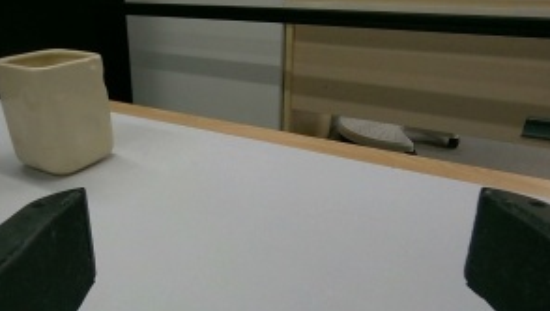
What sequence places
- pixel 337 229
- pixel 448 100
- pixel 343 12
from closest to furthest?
pixel 337 229 → pixel 343 12 → pixel 448 100

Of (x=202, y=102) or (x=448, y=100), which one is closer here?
(x=448, y=100)

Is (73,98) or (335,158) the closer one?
(73,98)

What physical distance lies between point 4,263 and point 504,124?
1.482 metres

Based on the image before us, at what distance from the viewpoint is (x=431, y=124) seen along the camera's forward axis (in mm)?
1428

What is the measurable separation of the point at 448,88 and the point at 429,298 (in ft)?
4.061

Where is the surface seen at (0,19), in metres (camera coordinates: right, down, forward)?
(-0.782, -0.388, 1.118)

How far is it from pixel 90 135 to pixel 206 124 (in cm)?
22.0

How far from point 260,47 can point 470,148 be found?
124.2 cm

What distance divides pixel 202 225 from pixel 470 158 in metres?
1.953

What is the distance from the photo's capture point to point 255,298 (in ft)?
0.794

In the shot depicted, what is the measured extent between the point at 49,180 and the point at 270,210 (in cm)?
21.7

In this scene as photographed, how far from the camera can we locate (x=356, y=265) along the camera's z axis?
0.277 meters

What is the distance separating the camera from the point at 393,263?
0.281 meters

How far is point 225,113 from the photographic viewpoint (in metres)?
1.710

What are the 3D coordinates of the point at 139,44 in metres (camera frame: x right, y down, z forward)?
(-0.582, -0.476, 1.726)

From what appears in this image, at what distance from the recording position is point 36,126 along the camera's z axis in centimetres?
35.7

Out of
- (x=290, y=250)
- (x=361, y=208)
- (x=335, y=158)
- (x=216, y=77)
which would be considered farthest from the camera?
(x=216, y=77)

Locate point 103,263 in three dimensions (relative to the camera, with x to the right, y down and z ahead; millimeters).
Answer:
(-117, 73, 266)

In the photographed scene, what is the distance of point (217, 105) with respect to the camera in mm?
1706

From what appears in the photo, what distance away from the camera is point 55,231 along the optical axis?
0.243 ft

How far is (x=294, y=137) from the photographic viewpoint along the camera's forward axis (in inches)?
22.08
